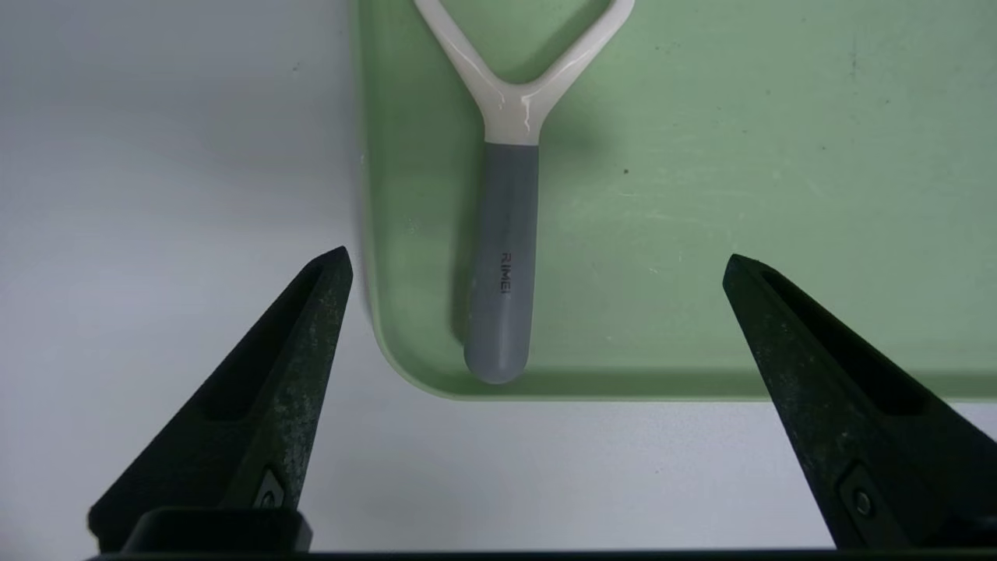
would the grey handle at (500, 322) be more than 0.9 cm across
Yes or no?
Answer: yes
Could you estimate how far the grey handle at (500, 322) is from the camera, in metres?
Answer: Estimated at 0.171 m.
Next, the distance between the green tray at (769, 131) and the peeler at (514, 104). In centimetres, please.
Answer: About 8.9 cm apart.
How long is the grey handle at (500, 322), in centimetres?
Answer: Looks like 8.3 cm.
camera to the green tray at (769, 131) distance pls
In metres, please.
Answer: 0.170 m.
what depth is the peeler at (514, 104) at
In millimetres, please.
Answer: Its depth is about 153 mm.
